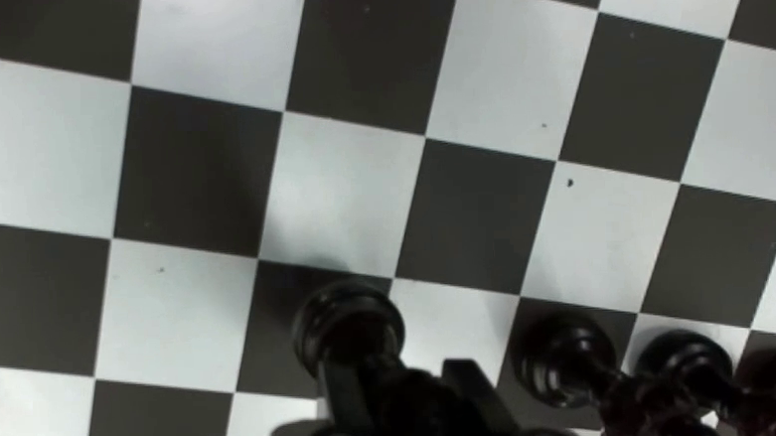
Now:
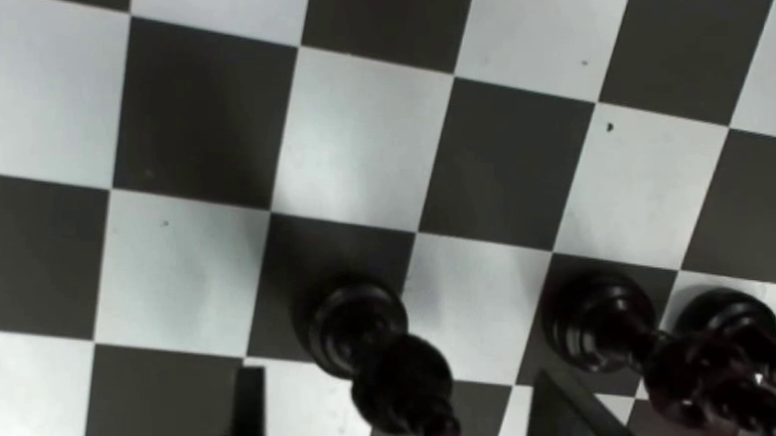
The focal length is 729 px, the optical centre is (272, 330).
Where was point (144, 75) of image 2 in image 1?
[143, 137]
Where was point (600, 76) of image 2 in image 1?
[560, 138]
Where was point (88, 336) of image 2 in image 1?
[89, 372]
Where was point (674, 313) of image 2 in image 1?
[634, 354]
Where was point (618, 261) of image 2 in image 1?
[581, 305]
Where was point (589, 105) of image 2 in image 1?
[550, 163]
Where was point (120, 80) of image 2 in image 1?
[121, 142]
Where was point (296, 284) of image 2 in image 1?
[282, 325]
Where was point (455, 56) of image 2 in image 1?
[426, 119]
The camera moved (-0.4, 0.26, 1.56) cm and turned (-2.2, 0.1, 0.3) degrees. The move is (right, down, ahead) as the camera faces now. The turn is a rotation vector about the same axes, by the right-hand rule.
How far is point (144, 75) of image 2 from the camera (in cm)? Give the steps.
Match in image 1: (143, 137)
Lens distortion: small
With the camera's turn undone = (143, 137) rotated by (2.2, -0.1, -0.3) degrees = (139, 107)
Disparity in y = 107 − 75 = 32 px
Pixels from centre = 107 − 330 = -223 px
Depth = (focal length × move down − pixels from centre × move ahead) ÷ disparity = (729 × 0.26 − (-223) × 1.56) ÷ 32 = (189.54 − (-347.88)) ÷ 32 = 537.42 ÷ 32 = 16.8 cm
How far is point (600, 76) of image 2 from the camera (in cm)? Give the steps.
Match in image 1: (560, 138)
Lens distortion: small
With the camera's turn undone = (560, 138) rotated by (2.2, -0.1, -0.3) degrees = (561, 106)
Disparity in x = 561 − 600 = -39 px
Pixels from centre = 561 − 272 = 289 px
Depth = (focal length × move right − pixels from centre × move ahead) ÷ disparity = (729 × (-0.4) − 289 × 1.56) ÷ (-39) = (-291.6 − 450.84) ÷ (-39) = -742.44 ÷ (-39) = 19.0 cm
